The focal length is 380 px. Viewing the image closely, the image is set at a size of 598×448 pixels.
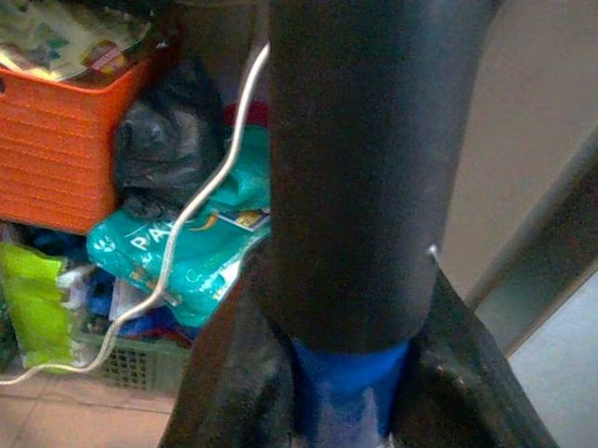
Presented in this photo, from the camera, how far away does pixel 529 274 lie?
280 mm

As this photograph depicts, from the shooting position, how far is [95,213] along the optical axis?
482 mm

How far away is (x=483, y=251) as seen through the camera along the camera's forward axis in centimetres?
32.7

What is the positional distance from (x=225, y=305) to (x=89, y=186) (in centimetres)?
45.6

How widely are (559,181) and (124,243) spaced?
0.466m

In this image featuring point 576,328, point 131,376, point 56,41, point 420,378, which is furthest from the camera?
point 131,376

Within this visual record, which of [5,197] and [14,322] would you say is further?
[14,322]

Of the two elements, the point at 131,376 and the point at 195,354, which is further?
the point at 131,376

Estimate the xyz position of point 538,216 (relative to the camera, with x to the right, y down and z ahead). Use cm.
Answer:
(17.7, -0.3, 27.8)

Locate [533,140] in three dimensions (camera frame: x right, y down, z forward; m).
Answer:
(0.182, -0.062, 0.293)

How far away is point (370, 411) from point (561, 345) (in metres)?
0.278

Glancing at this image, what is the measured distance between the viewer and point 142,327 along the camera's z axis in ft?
2.117

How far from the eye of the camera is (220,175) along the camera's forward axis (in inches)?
15.03

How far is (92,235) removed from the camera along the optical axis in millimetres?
478

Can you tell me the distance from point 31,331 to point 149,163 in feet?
1.517

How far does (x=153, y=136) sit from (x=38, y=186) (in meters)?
0.155

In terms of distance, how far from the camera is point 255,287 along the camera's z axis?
0.067 meters

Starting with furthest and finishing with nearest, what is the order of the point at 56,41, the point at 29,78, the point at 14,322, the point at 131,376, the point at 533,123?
the point at 131,376
the point at 14,322
the point at 56,41
the point at 29,78
the point at 533,123

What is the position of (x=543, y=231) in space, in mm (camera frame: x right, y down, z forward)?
(177, 8, 273)

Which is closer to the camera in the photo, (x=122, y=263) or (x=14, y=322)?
(x=122, y=263)

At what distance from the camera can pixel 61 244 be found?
1.988 ft

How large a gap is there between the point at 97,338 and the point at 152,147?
1.251ft

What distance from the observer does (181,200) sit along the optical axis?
1.646 ft
